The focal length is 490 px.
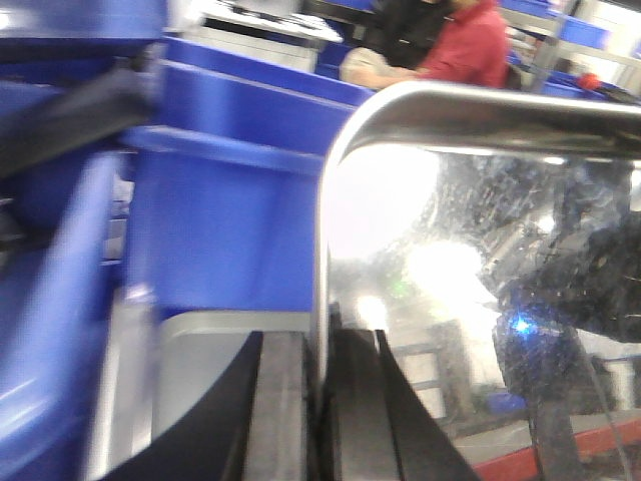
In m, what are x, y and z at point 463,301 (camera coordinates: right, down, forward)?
(0.059, 0.032, 0.189)

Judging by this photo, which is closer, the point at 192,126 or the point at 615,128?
the point at 615,128

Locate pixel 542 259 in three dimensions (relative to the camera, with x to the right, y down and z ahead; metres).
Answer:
(0.097, 0.017, 0.207)

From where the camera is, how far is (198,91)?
73.4 centimetres

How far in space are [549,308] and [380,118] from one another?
0.364ft

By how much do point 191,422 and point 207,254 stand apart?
1.177 feet

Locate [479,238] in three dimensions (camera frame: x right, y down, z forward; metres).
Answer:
(0.067, 0.008, 0.195)

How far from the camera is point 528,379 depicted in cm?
19.8

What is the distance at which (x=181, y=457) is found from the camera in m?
0.073

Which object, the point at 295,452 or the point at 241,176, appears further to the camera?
the point at 241,176

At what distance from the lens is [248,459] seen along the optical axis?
8.0 centimetres

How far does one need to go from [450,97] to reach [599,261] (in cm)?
11.5

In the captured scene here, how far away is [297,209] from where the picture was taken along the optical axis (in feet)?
1.396

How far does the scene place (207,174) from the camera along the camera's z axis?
1.307 ft

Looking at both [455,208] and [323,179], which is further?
[455,208]

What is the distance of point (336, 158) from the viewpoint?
14.6 cm

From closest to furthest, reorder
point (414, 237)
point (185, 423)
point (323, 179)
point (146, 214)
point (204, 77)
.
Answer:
point (185, 423) → point (323, 179) → point (414, 237) → point (146, 214) → point (204, 77)

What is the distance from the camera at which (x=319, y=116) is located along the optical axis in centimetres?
77.2

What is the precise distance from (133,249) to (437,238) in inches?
11.99

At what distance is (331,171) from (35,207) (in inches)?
20.61

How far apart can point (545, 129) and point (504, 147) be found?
17 millimetres

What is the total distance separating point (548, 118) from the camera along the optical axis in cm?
19.1

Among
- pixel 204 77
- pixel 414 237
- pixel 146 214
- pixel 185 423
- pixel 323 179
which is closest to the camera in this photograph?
pixel 185 423
